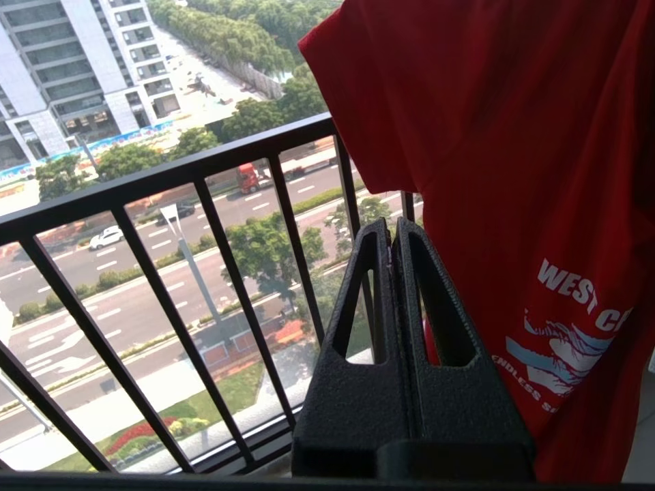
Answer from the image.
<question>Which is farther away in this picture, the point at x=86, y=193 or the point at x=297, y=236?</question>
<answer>point at x=297, y=236</answer>
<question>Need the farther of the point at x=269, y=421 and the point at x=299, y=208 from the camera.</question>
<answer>point at x=269, y=421</answer>
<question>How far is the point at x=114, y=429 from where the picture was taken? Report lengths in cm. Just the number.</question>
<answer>88.1</answer>
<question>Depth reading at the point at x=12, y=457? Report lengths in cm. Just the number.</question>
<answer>82.1</answer>
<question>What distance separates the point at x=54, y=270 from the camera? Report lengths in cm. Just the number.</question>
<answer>72.2</answer>
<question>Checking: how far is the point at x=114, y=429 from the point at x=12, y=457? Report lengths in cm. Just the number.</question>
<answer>16.5</answer>
